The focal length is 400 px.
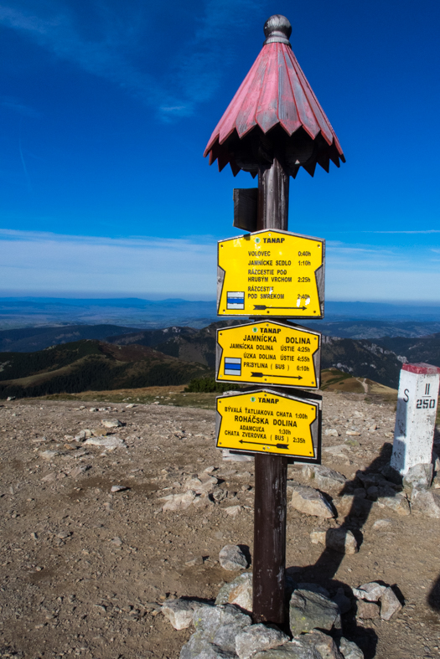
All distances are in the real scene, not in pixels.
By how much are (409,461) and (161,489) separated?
14.9 feet

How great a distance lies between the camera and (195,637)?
3764mm

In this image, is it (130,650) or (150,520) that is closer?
(130,650)

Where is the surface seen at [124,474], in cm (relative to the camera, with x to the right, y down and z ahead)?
(-188, 285, 797)

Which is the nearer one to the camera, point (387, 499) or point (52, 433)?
point (387, 499)

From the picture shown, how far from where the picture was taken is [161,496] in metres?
7.08

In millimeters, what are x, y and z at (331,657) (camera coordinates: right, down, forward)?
(933, 2749, 3389)

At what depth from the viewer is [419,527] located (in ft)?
19.8

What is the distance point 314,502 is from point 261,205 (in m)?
4.80

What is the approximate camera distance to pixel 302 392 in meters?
3.90

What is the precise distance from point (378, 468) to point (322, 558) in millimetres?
3529

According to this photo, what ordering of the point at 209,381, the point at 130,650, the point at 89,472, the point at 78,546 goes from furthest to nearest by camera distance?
the point at 209,381 > the point at 89,472 > the point at 78,546 > the point at 130,650

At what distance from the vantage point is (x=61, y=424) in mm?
11305

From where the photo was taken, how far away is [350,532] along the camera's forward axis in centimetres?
556

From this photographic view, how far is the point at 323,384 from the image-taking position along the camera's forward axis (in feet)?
112

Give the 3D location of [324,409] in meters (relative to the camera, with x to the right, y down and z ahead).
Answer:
(3.57, 2.74, 13.79)

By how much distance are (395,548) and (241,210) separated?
4.97 metres

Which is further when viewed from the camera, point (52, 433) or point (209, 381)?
point (209, 381)

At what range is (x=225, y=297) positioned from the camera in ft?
12.9

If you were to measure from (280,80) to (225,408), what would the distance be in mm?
3136

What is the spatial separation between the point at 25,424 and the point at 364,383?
23.9 meters

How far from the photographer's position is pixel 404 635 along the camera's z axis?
401 centimetres

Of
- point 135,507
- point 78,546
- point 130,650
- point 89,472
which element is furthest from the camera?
point 89,472
